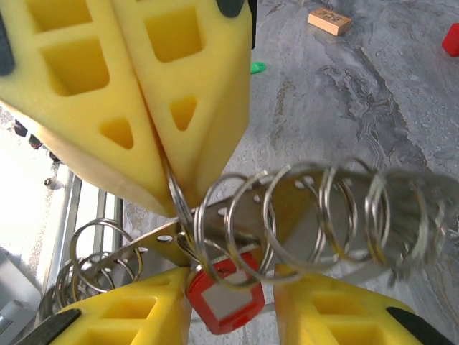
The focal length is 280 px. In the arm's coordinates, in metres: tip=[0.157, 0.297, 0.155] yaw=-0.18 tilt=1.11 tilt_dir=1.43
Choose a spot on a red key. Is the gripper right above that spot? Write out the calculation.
Red key: pixel (224, 300)
Going straight down, the gripper lands at: (233, 279)
Gap right in the image ≈ -0.004 m
Gap up in the image ≈ -0.006 m
Image right, in the arm's axes = (cos(yaw), sin(yaw)) = (cos(-0.18), sin(-0.18)) = (0.984, -0.179)
Image up, in the arm's axes = (-sin(yaw), cos(yaw)) = (0.179, 0.984)
Move = gap right × image right + gap up × image up = -0.004 × (0.984, -0.179) + (-0.006) × (0.179, 0.984) = (-0.005, -0.005) m
Target = tip + move = (0.157, 0.297) + (-0.005, -0.005) = (0.152, 0.292) m
Length of the move = √((-0.005)² + (-0.005)²) = 0.007 m
Lined up (within 0.02 m)? 0.007 < 0.02, so yes
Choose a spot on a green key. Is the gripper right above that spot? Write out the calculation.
Green key: pixel (257, 68)
Going straight down, the gripper lands at: (233, 279)
Gap right in the image ≈ 0.030 m
Gap up in the image ≈ 0.321 m
Image right, in the arm's axes = (cos(yaw), sin(yaw)) = (cos(-0.18), sin(-0.18)) = (0.984, -0.179)
Image up, in the arm's axes = (-sin(yaw), cos(yaw)) = (0.179, 0.984)
Move = gap right × image right + gap up × image up = 0.030 × (0.984, -0.179) + 0.321 × (0.179, 0.984) = (0.087, 0.310) m
Target = tip + move = (0.157, 0.297) + (0.087, 0.310) = (0.244, 0.607) m
Length of the move = √(0.087² + 0.310²) = 0.322 m
Lined up (within 0.02 m)? 0.322 ≥ 0.02, so no
